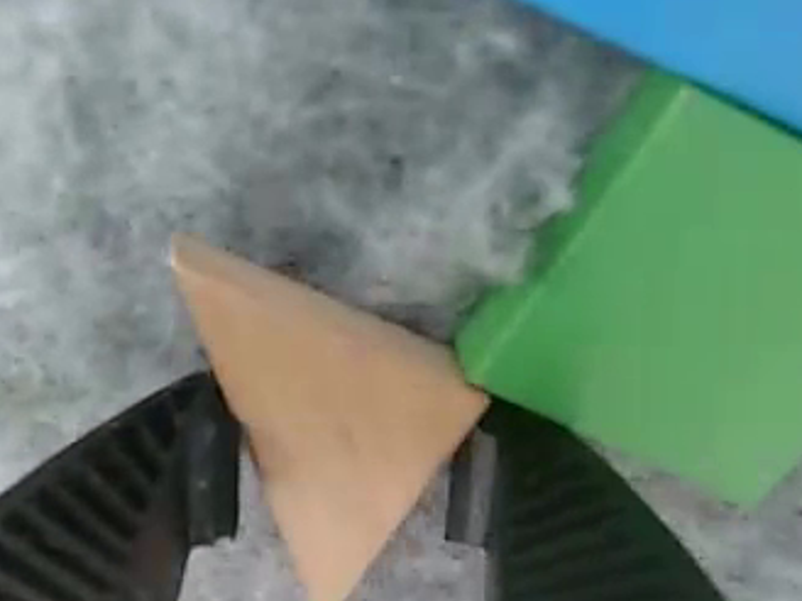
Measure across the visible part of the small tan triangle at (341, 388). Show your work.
True size ≈ 2.5 cm
Opposite edges: (246, 430), (444, 345)
Size in pixels = √((444 − 246)² + (430 − 345)²) = 215 px
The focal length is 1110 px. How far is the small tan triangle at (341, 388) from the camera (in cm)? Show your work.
Distance from the camera = focal length × true size / size in pixels = 1110 × 2.5 / 215 = 12.9 cm
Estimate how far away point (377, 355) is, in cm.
12.2
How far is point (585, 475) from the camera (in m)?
0.110
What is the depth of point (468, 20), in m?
0.110
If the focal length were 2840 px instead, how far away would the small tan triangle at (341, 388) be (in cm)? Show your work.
Distance from the camera = focal length × true size / size in pixels = 2840 × 2.5 / 215 = 33.0 cm
